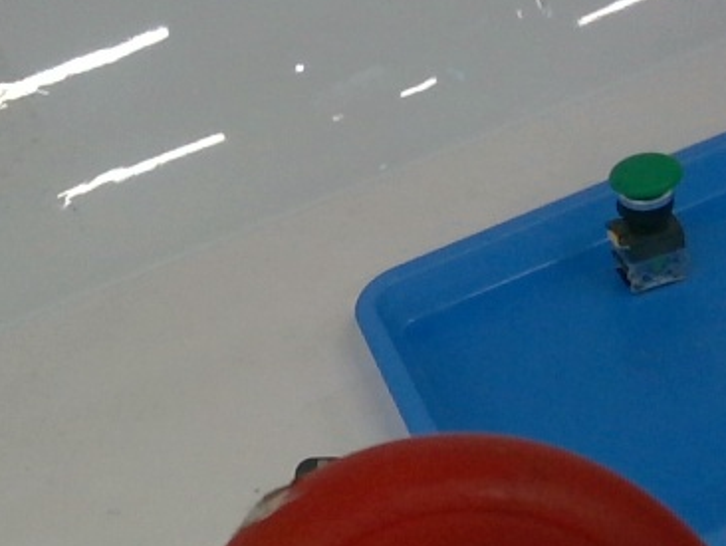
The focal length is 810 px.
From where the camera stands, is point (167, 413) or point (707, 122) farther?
point (707, 122)

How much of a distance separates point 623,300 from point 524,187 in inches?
5.96

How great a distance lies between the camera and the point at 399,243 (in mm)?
592

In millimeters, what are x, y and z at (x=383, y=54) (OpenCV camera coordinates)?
(16, -172, 659)

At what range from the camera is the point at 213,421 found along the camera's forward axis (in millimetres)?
498

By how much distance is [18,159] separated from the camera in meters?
0.628

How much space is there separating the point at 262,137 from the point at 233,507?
0.323m

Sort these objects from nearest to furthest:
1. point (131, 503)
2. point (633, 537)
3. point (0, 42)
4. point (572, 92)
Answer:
point (633, 537), point (131, 503), point (0, 42), point (572, 92)

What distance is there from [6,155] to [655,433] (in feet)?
1.674

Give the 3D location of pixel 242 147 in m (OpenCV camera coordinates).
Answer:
(-0.097, -0.099, 0.656)

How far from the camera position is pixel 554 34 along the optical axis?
0.679 m

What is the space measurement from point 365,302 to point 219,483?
0.465 feet

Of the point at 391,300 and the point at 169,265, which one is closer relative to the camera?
the point at 391,300

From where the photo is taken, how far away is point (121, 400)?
0.539 metres

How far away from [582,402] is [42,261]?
1.462 ft

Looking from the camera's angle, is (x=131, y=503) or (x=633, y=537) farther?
(x=131, y=503)

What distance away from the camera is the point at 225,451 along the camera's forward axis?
0.475 metres

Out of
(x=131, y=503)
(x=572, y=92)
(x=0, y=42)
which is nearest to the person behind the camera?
(x=131, y=503)

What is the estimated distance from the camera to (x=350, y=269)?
58.4cm

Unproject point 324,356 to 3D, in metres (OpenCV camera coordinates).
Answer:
(-0.025, 0.055, 0.516)

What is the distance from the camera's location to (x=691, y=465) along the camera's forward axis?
38.3cm

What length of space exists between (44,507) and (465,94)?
451 millimetres

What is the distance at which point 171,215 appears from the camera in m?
0.658
